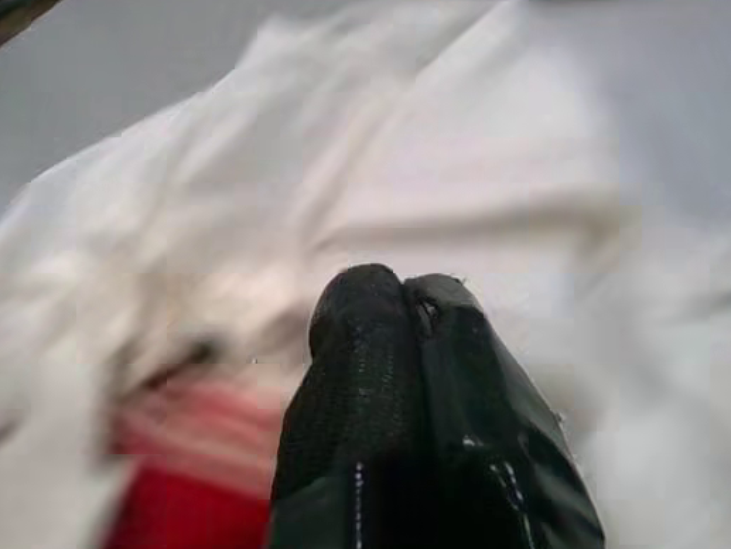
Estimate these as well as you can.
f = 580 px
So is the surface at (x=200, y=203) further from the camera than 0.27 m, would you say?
No.

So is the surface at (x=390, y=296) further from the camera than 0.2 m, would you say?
No.

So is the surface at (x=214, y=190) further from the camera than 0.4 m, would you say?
No.

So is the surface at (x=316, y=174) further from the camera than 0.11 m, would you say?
Yes.

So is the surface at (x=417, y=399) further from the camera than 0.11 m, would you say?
No.

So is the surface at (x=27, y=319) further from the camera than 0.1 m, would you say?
Yes.

